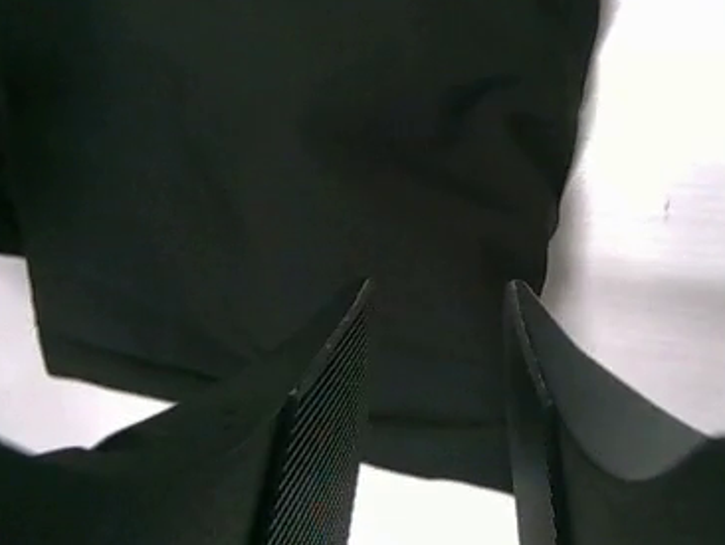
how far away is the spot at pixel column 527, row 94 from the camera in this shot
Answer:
Roughly 25.8 cm
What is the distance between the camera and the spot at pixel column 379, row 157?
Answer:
Roughly 29.3 cm
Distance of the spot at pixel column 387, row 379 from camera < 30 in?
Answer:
Yes
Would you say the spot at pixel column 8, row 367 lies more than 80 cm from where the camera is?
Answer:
No
